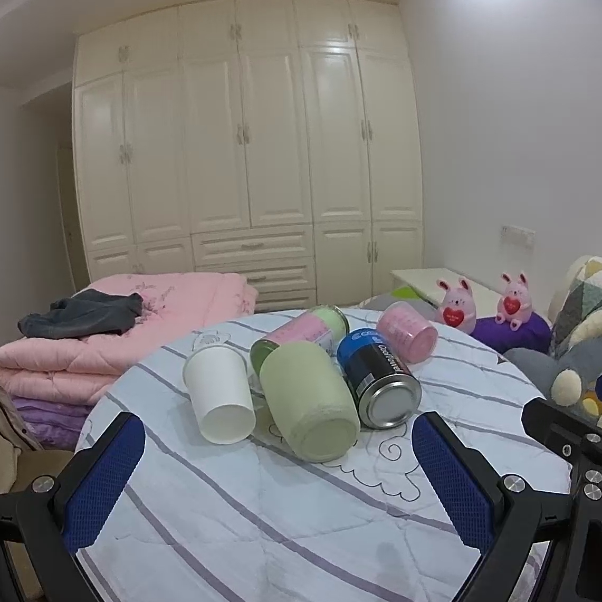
Depth-wise, of the white wardrobe and the pale green cup near (x=308, y=396), the nearer is the pale green cup.
Of the white paper cup near (x=214, y=370) and the pink cup near (x=408, y=332), the camera is farther from the pink cup.
